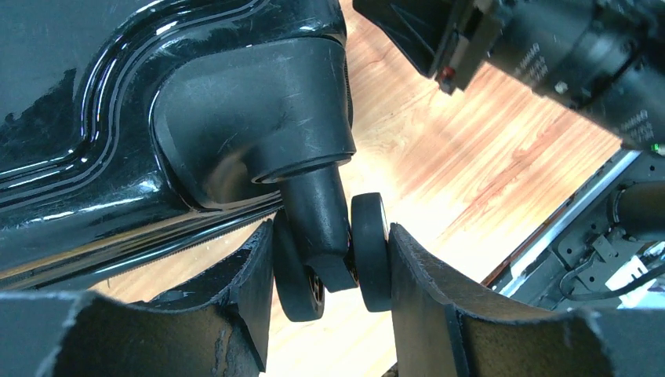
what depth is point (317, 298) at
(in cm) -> 15.2 centimeters
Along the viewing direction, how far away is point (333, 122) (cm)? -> 12.2 centimeters
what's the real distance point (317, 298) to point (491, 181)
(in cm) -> 28.0 centimeters
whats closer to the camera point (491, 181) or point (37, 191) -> Point (37, 191)
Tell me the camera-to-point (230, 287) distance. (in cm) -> 8.0 centimeters
